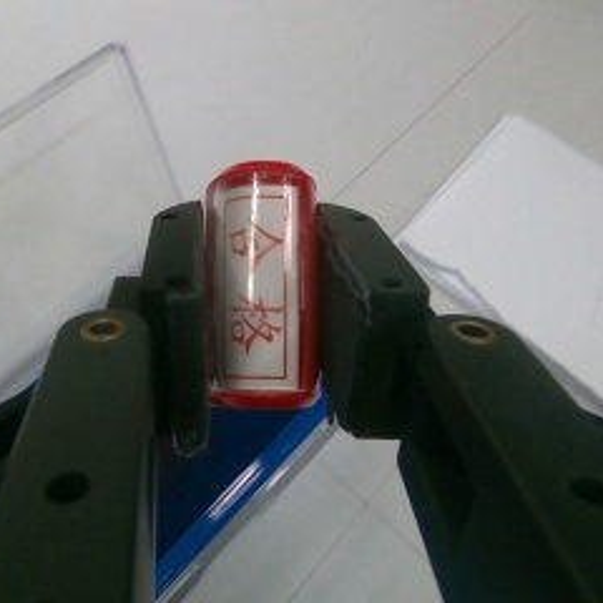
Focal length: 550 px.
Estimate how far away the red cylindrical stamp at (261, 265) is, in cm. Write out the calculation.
Actual size ≈ 4.7 cm
Edges: (260, 161), (263, 408)
Size in the image = √((263 - 260)² + (408 - 161)²) = 247 px
Distance from the camera = focal length × actual size / size in the image = 550 × 4.7 / 247 = 10.5 cm
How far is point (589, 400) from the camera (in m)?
0.211
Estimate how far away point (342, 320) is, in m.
0.092
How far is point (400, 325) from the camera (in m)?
0.084
